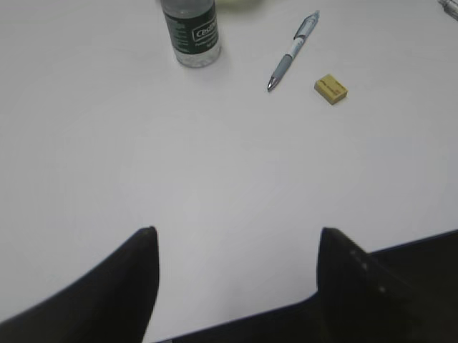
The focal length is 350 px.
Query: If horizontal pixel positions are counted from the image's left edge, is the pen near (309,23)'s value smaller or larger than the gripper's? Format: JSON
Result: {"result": "larger"}
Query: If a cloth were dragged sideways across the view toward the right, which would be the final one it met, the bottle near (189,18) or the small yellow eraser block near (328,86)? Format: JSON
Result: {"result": "the small yellow eraser block"}
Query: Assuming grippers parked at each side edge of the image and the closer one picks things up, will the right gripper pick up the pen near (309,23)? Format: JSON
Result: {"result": "yes"}
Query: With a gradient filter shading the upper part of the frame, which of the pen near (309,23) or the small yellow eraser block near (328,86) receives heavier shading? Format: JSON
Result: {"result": "the pen"}
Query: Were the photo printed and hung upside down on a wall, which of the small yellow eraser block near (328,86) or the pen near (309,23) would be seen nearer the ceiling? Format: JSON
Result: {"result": "the small yellow eraser block"}
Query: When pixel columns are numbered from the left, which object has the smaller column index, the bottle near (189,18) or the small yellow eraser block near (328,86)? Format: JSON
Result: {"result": "the bottle"}
